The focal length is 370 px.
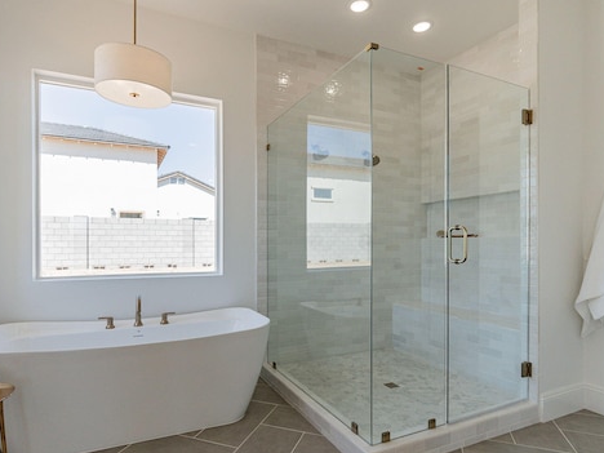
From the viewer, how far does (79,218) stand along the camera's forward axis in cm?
275

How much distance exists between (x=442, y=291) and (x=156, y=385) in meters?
1.98

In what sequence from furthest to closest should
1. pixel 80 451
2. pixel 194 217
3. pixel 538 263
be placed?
pixel 194 217 > pixel 538 263 > pixel 80 451

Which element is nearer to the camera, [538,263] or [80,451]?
[80,451]

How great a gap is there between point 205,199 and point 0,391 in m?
1.93

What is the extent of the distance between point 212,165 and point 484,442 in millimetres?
2794

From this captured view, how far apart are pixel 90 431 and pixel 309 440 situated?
123 centimetres

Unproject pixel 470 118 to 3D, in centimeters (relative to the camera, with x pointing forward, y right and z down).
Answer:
(275, 121, -78)

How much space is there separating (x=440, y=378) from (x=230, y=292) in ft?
5.76

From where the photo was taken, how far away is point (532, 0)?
8.42 feet

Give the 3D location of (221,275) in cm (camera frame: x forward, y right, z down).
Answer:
(309, -69, 42)

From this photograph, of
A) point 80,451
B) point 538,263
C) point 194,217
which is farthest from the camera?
point 194,217

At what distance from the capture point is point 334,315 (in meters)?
2.75

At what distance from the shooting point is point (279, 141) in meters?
3.20

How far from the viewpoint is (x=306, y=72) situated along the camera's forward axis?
11.5 feet

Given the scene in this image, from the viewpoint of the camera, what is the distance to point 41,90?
2.68m

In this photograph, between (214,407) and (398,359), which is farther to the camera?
(398,359)

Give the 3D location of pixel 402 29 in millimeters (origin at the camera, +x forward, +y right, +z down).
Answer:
(3264, 847, -1680)

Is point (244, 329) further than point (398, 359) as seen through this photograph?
No

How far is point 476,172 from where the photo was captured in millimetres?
2795

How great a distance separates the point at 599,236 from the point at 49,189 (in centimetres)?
386

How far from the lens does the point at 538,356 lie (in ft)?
8.01

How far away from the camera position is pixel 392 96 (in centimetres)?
266
